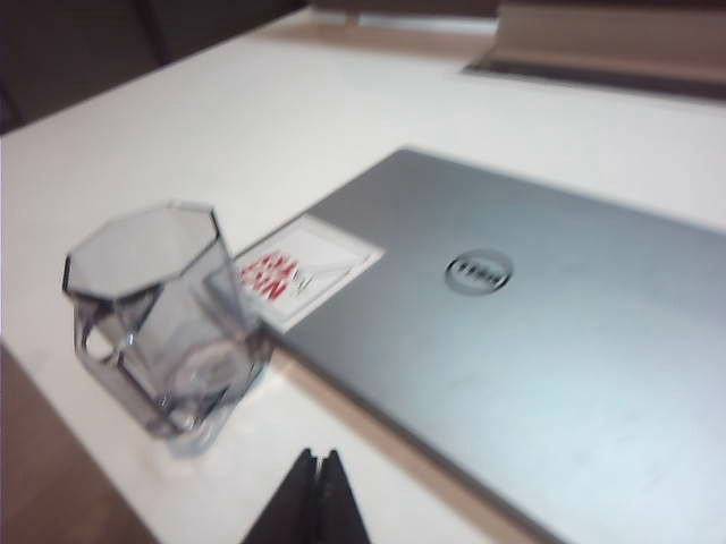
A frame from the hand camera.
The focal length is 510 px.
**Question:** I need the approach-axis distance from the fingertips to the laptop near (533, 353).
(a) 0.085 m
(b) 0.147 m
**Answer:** b

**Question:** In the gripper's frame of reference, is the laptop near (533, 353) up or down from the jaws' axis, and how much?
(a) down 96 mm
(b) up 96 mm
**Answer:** a

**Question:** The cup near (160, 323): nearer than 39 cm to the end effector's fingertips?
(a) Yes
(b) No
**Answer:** a

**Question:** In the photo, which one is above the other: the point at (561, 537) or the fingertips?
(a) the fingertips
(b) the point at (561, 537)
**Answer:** a

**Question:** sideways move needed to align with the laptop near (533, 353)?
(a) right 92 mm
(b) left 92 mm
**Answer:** a

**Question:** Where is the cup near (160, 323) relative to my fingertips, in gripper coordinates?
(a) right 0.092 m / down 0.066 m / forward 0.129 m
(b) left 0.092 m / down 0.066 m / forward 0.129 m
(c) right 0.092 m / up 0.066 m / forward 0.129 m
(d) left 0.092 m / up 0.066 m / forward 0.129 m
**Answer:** b

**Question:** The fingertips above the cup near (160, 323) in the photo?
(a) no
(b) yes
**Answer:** a

